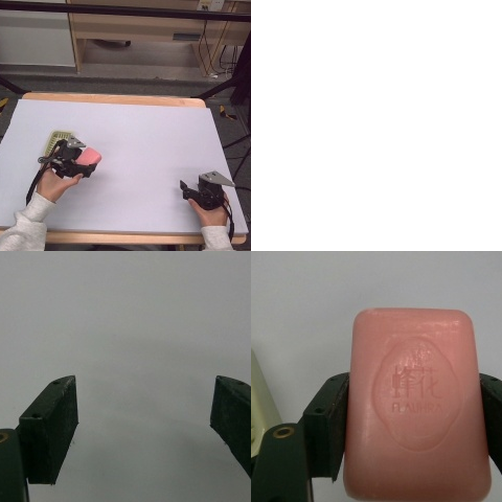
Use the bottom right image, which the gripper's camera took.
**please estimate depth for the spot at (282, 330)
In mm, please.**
225 mm

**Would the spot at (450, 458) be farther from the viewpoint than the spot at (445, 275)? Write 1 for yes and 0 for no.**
0

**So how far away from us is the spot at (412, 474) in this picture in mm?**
73 mm

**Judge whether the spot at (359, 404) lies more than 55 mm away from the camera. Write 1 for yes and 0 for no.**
1

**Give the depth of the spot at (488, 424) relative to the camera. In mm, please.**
81 mm

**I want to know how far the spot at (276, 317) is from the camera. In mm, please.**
232 mm

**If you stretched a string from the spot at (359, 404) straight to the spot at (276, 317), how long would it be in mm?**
191 mm

